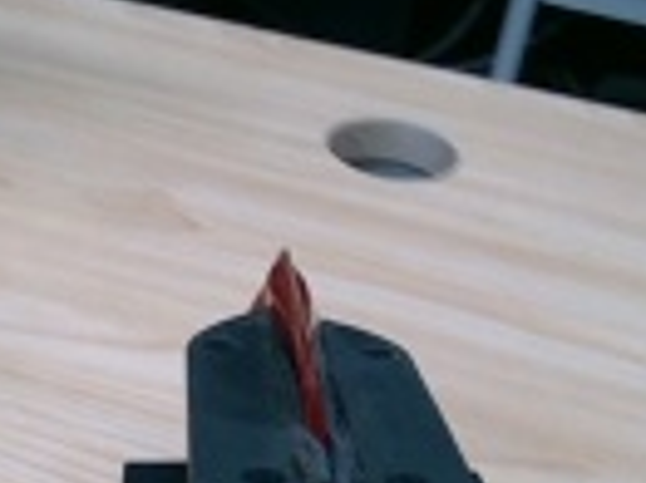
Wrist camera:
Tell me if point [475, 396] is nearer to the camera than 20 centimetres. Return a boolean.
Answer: false
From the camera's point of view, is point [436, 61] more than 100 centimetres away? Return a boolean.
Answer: true
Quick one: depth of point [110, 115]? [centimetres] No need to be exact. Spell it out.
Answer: forty-two centimetres
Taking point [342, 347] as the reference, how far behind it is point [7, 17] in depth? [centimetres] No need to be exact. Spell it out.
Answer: thirty-eight centimetres
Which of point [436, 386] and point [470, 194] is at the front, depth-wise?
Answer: point [436, 386]
